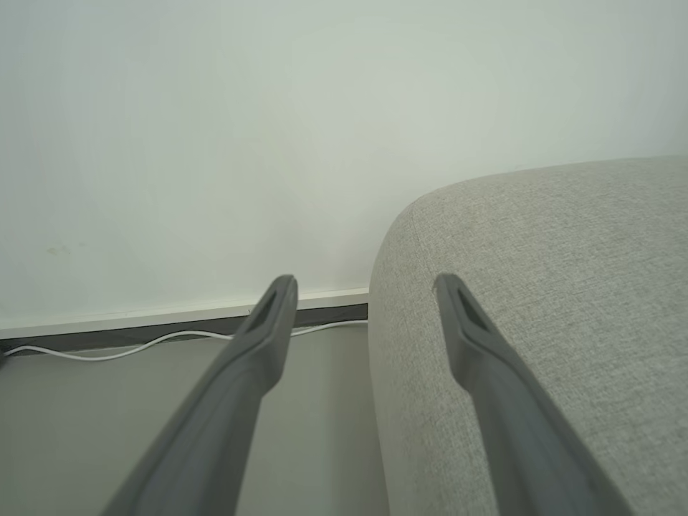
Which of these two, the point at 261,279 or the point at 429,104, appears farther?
the point at 261,279

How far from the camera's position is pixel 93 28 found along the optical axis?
1.135ft

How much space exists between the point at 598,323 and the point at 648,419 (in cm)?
4.4

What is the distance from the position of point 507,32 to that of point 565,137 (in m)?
0.16

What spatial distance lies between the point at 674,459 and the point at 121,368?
2.114 feet

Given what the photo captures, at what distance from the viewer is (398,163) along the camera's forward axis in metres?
0.46

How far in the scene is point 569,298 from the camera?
0.17 m

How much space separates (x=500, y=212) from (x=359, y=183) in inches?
10.02

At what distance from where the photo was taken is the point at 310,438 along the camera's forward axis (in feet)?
1.46

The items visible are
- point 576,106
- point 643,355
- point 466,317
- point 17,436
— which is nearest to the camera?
point 466,317

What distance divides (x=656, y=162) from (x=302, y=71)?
0.33 m

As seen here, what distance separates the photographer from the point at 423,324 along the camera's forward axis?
0.21 m

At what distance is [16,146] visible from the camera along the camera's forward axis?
0.41 metres

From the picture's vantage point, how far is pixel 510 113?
1.390 feet

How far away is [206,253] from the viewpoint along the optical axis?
51.6cm

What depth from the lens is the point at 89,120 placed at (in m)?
0.40

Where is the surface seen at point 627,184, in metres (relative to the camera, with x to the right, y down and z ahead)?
(0.188, -0.049, 0.226)

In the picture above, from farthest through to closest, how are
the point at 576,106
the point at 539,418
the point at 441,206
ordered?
the point at 576,106
the point at 441,206
the point at 539,418

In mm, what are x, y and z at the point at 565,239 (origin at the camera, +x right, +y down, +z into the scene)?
(126, -11, 197)

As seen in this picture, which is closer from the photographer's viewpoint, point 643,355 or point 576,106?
point 643,355

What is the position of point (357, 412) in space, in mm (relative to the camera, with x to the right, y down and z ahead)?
(19, 202, 465)

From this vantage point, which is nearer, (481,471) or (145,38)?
(481,471)

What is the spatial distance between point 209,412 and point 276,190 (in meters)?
0.42
